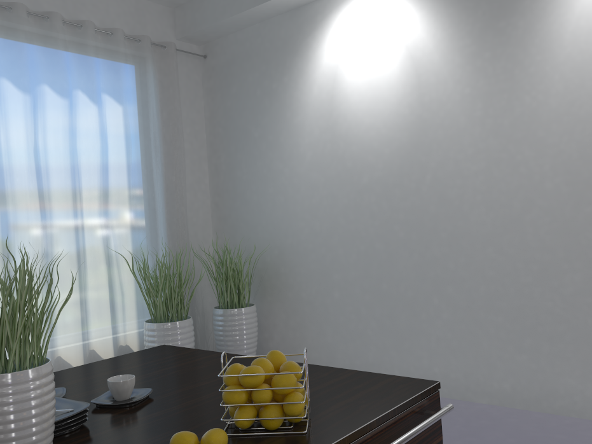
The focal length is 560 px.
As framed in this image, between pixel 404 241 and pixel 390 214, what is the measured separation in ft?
0.77

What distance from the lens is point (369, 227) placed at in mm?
4497

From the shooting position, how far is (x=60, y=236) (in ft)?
14.3

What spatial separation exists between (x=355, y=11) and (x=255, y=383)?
12.6 ft

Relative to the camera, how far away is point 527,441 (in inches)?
129

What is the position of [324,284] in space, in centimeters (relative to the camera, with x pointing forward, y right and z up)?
(480, 24, -53)

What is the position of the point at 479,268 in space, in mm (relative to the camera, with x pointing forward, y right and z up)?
(3946, 1278, -321)

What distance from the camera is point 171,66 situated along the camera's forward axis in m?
5.24

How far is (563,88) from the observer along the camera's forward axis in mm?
3571

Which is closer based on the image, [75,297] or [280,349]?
[75,297]

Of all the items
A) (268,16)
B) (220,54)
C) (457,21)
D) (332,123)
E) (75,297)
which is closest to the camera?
(457,21)

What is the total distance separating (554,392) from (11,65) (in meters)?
4.41

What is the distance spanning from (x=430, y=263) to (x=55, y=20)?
11.3 ft

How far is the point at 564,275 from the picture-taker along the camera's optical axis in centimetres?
360

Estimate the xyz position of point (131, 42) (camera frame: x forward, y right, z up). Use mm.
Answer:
(4990, -1461, 1594)

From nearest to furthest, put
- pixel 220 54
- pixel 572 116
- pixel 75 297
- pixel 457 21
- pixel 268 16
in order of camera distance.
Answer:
pixel 572 116 < pixel 457 21 < pixel 75 297 < pixel 268 16 < pixel 220 54

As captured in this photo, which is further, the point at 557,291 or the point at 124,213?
the point at 124,213

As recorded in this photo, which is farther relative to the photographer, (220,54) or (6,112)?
(220,54)

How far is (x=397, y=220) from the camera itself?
14.2 ft

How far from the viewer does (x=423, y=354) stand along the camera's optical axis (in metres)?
4.24

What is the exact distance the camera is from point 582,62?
3496 mm

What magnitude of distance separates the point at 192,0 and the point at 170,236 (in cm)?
221

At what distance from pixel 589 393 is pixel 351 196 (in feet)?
7.04
